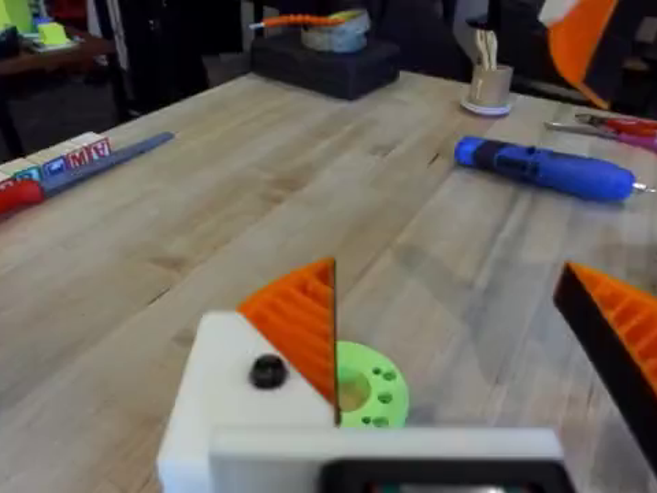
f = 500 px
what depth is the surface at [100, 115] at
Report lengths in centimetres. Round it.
About 293 centimetres.
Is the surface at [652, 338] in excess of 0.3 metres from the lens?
No.
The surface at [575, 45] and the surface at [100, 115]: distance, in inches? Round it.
About 123 inches.
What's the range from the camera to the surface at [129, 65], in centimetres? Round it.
About 268 centimetres.
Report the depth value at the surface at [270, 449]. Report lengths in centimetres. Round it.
About 9 centimetres.
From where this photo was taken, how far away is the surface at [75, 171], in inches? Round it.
About 23 inches.
